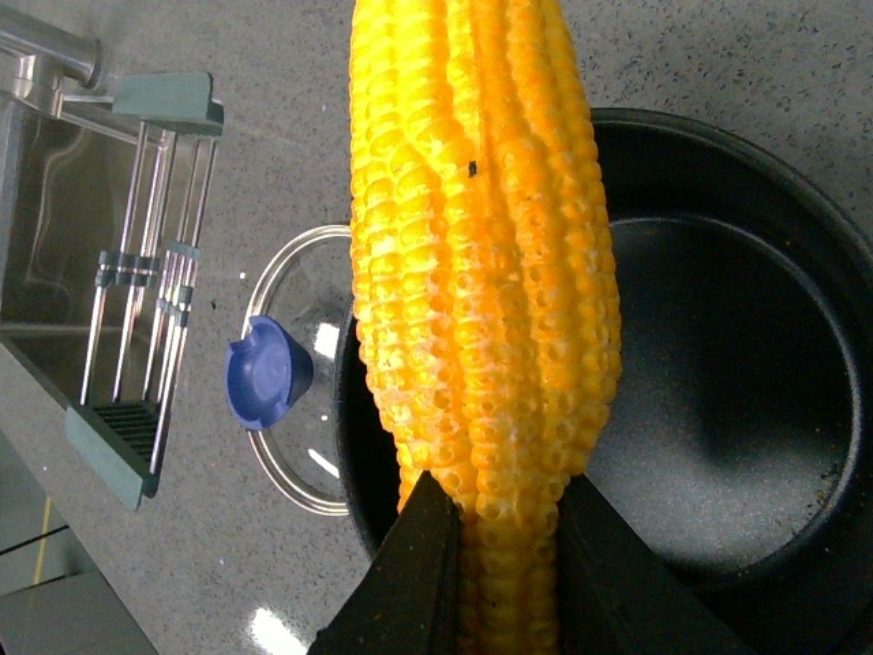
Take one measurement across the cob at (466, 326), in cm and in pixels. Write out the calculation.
Physical size ≈ 4.4 cm
Opposite edges: (357, 328), (620, 325)
Apparent size = sqrt((620 - 357)^2 + (328 - 325)^2) = 263 px
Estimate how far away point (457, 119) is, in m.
0.085
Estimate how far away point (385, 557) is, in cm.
7.0
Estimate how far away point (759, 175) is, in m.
0.122
